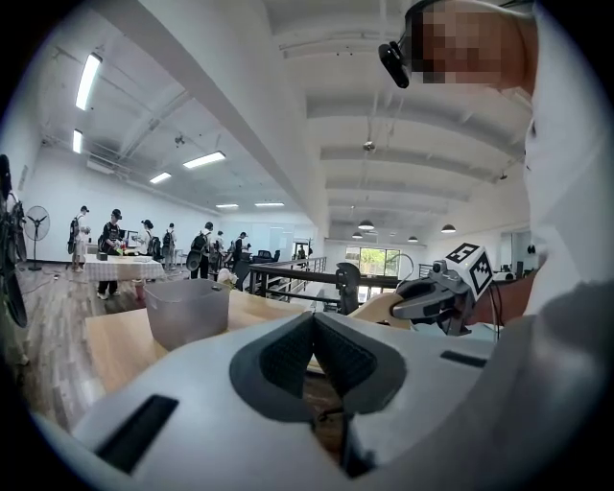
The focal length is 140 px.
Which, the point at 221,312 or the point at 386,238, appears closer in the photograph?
the point at 221,312

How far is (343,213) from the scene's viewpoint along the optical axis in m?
6.16

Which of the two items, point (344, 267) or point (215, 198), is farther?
point (215, 198)

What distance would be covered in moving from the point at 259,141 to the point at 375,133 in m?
2.65

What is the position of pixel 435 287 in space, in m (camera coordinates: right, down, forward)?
(0.217, 0.075, 0.197)

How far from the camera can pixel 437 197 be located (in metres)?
3.98

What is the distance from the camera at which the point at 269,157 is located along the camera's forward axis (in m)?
1.39

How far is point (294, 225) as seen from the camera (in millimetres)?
5676

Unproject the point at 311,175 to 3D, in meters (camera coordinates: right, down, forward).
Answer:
(0.054, -1.509, 3.046)

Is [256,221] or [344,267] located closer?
[344,267]

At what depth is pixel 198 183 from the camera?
4922mm

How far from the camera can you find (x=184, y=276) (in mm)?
3518

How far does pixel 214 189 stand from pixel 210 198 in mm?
443

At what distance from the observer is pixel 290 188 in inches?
85.40

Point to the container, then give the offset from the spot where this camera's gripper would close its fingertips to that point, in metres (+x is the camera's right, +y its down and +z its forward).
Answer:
(185, 312), offset (-0.469, 0.203, 0.305)

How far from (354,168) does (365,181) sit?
873 millimetres

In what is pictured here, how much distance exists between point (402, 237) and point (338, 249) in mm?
2943

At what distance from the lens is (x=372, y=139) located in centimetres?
264.2
